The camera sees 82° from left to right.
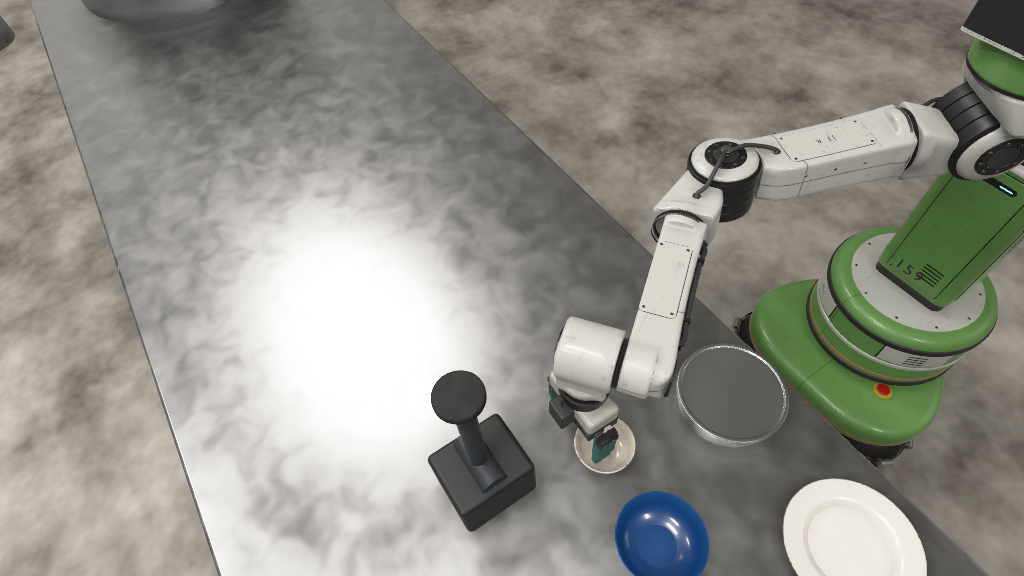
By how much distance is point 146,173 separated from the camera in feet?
4.382

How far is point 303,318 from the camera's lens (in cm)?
108.3

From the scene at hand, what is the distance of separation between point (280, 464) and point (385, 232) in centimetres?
48.3

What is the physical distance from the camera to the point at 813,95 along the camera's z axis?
8.831 feet

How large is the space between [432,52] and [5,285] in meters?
2.082

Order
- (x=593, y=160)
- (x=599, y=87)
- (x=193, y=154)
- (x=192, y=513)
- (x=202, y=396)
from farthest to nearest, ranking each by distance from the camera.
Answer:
(x=599, y=87), (x=593, y=160), (x=192, y=513), (x=193, y=154), (x=202, y=396)

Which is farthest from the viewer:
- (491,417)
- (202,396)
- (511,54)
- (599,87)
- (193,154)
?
(511,54)

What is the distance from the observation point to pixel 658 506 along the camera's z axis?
837 mm

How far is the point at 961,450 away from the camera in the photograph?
175.2 centimetres

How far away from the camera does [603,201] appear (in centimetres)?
240.4

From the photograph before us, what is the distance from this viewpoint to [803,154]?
805 mm

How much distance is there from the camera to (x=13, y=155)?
2.808 m

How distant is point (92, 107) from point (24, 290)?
1.295m

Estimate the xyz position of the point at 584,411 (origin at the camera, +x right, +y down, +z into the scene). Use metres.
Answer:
(0.093, 0.159, 0.756)

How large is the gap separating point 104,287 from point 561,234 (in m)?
2.057

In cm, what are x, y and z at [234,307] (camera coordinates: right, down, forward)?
(-52.2, 3.7, 110.7)

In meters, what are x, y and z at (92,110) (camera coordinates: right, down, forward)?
(-1.057, -0.447, 1.483)

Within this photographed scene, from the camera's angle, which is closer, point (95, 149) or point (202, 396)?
point (202, 396)

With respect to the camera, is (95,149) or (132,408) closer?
(95,149)

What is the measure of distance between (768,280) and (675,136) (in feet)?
2.677

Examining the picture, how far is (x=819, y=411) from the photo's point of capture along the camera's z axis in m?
1.631

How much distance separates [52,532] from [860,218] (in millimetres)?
2958

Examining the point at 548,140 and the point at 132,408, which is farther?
the point at 548,140
